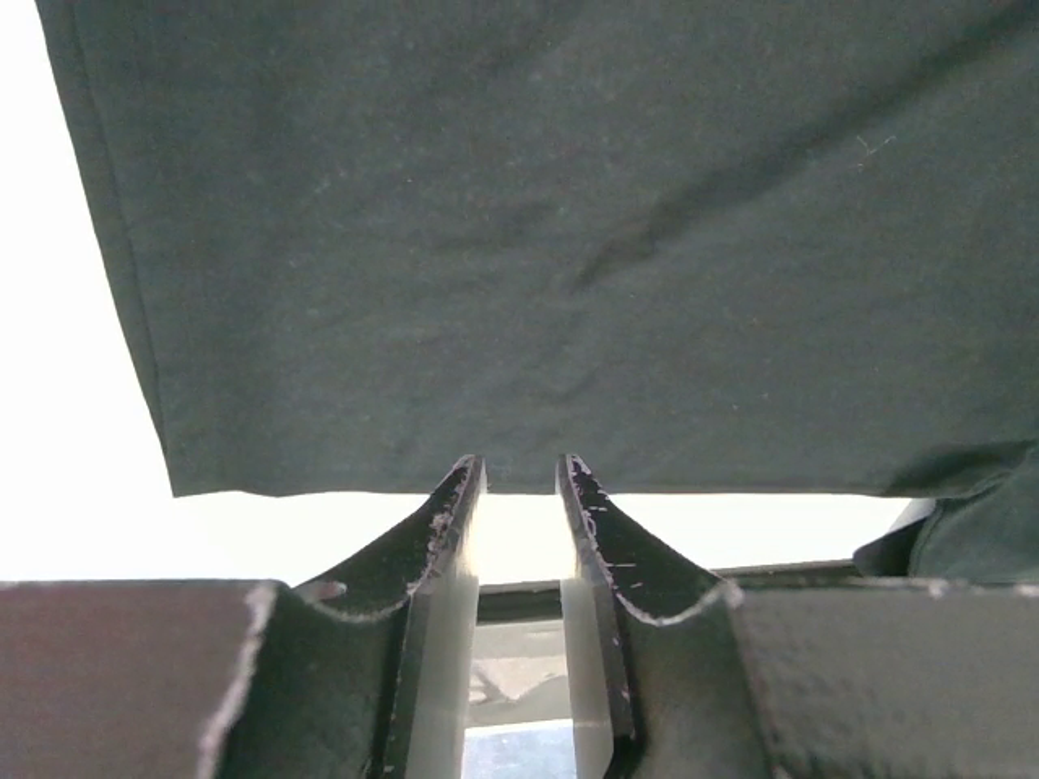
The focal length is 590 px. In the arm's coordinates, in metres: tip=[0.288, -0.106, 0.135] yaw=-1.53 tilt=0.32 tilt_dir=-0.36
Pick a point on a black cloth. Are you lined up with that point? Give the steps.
Black cloth: pixel (705, 244)
Going straight down, the gripper lands at: (513, 273)
Gap right in the picture ~ 0.082 m
Gap up in the picture ~ 0.009 m
Picture right, in the arm's axes = (cos(yaw), sin(yaw)) = (cos(-1.53), sin(-1.53)) = (0.041, -0.999)
Picture up, in the arm's axes = (-sin(yaw), cos(yaw)) = (0.999, 0.041)
Move = gap right * picture right + gap up * picture up = 0.082 * (0.041, -0.999) + 0.009 * (0.999, 0.041) = (0.012, -0.082) m
New position = tip + move = (0.288, -0.106) + (0.012, -0.082) = (0.300, -0.188) m
Length of the move = sqrt(0.012**2 + (-0.082)**2) = 0.083 m
Lined up (within 0.02 m)? 0.083 >= 0.02, so no
